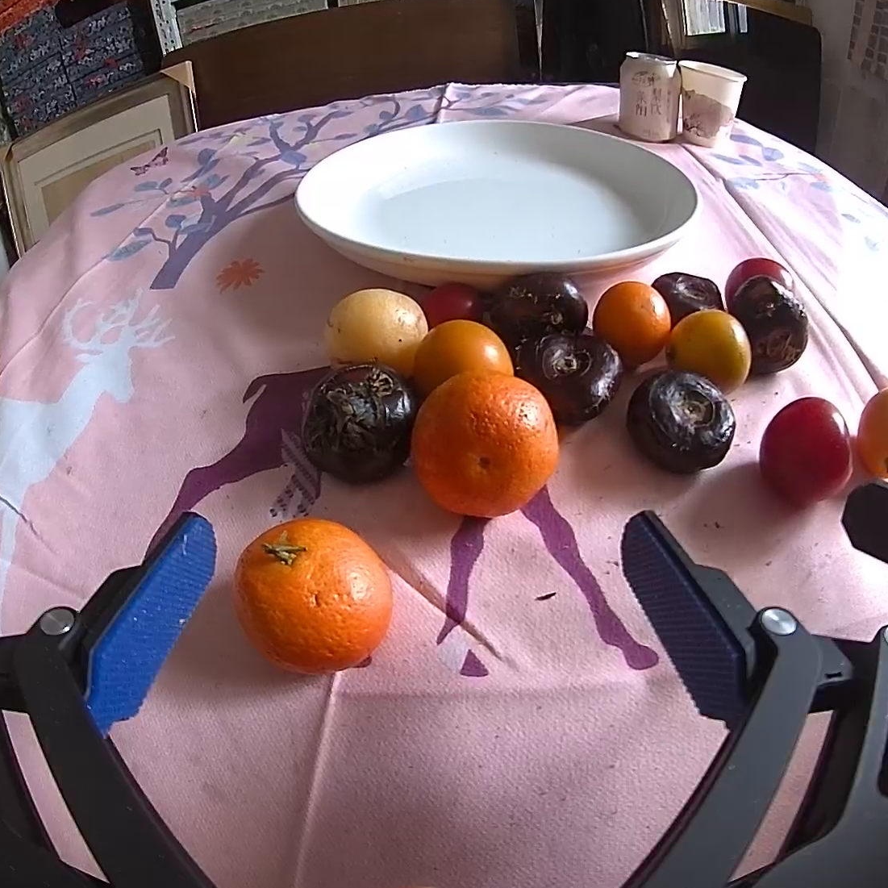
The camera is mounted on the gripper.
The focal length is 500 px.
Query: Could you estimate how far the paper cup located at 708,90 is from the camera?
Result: 36.7 cm from the camera.
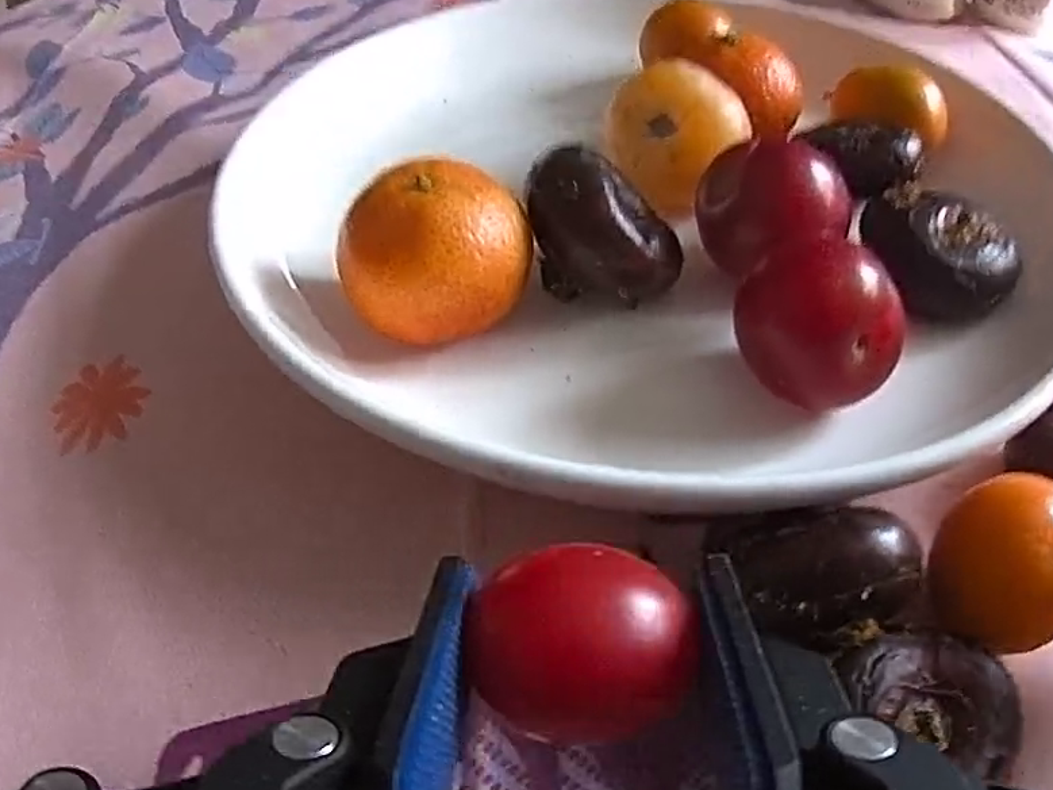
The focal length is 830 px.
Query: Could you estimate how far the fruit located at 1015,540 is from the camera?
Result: 13.6 cm from the camera.
